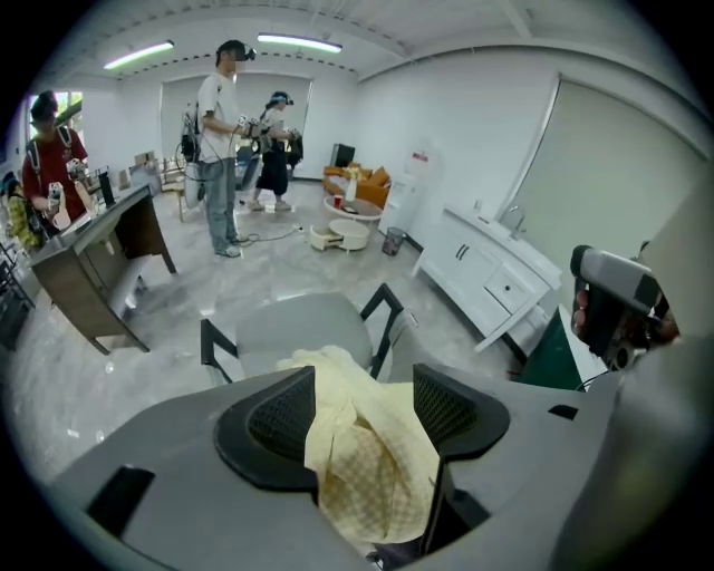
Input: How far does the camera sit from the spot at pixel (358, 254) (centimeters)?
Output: About 176.5 centimeters
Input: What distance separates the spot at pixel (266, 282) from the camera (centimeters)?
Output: About 118.9 centimeters
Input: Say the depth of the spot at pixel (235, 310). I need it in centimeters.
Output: About 95.5 centimeters
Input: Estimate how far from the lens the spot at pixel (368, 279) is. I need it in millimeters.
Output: About 1516 millimeters
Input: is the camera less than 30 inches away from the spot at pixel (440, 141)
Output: No
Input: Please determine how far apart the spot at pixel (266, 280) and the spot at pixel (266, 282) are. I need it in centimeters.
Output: About 2.8 centimeters
